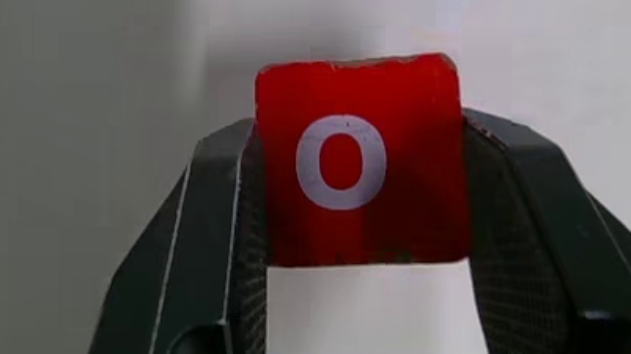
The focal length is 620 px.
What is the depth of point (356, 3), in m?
0.152
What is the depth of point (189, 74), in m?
0.150
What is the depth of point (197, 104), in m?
0.148
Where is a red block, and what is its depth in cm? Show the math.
Position in the image: (364, 136)
Edge pixels: (356, 64), (367, 263)
Span in the image = √((367 - 356)² + (263 - 64)²) = 199 px
Physical span ≈ 3.1 cm
Depth = focal length × physical span / span in the image = 620 × 3.1 / 199 = 9.7 cm
